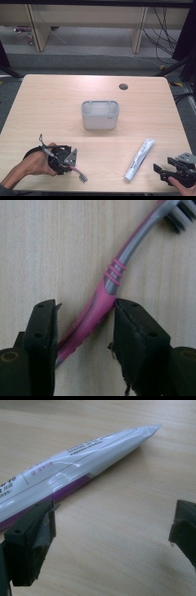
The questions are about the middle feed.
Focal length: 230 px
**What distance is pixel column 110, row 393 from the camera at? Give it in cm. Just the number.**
11.1

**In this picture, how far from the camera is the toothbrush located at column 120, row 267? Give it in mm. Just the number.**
108

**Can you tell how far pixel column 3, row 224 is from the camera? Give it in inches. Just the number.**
4.4

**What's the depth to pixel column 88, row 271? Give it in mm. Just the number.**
111

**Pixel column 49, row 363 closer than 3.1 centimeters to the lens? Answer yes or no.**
no

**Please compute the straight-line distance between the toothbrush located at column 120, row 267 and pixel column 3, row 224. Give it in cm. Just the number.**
6.2

